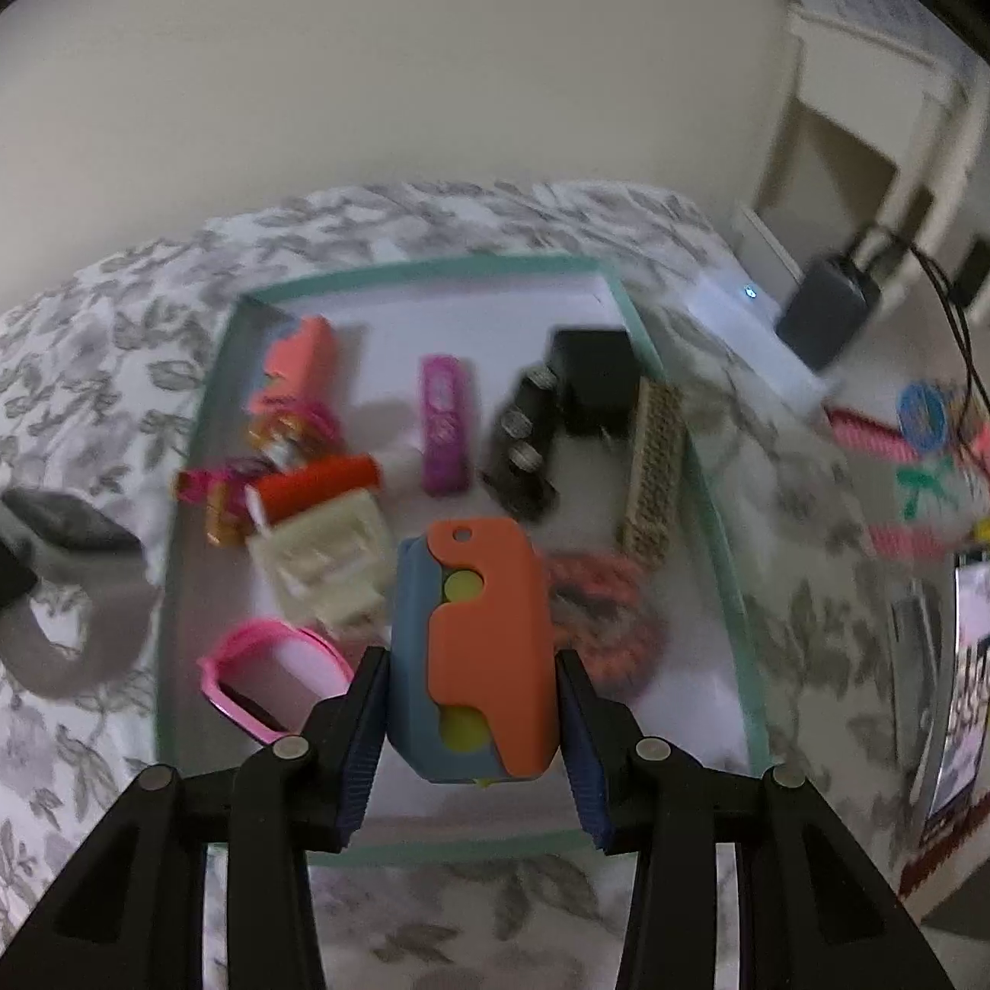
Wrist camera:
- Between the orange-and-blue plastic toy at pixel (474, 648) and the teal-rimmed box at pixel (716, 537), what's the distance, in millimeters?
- Looks like 126 millimeters.
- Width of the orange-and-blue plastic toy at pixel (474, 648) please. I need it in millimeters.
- I'd say 40 millimeters.
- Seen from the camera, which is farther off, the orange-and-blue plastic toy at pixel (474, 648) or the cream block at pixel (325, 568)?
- The cream block is more distant.
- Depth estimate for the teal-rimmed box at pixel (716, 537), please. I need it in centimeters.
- The teal-rimmed box at pixel (716, 537) sits about 18 centimeters away.
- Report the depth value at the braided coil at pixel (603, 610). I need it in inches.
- About 6 inches from the camera.
